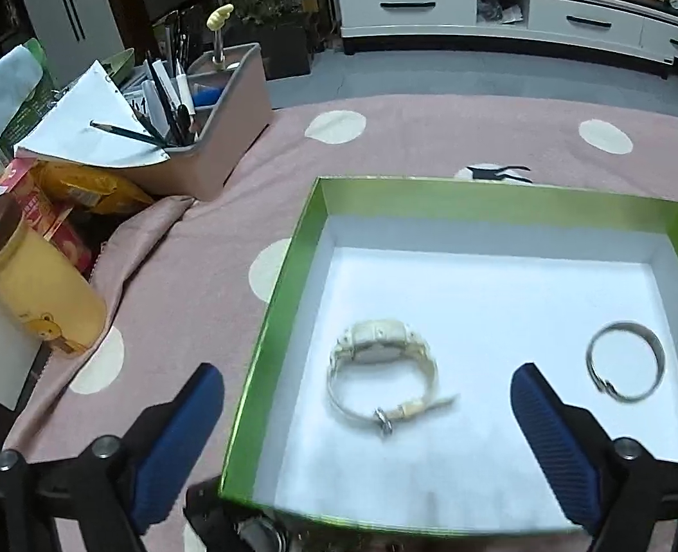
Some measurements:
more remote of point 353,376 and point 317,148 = point 317,148
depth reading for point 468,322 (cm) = 25.7
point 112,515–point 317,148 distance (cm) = 39.9
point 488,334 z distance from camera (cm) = 24.9
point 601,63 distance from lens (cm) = 138.2
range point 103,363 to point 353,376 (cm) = 20.6
